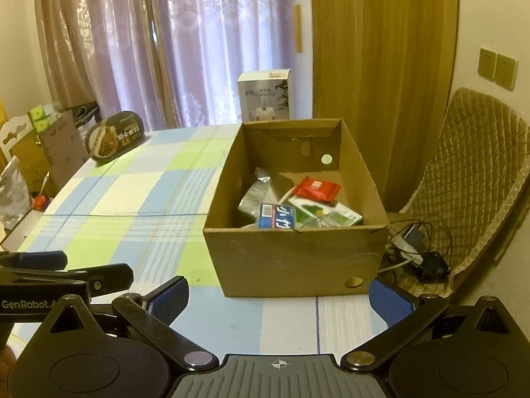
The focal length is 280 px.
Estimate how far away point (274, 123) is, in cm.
55.0
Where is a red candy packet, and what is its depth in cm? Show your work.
Position in the image: (313, 189)
Edges: (297, 185), (337, 194)
Span in the image = √((337 - 297)² + (194 - 185)²) = 41 px
True span ≈ 6.7 cm
Distance = focal length · true span / span in the image = 280 · 6.7 / 41 = 45.8 cm
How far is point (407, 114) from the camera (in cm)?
84.9
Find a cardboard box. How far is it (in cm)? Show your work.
Position in the image: (256, 262)
Edges: (208, 212), (381, 204)
Span in the image = √((381 - 208)² + (212 - 204)²) = 173 px
True span ≈ 21.9 cm
Distance = focal length · true span / span in the image = 280 · 21.9 / 173 = 35.4 cm
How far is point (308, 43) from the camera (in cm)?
80.5
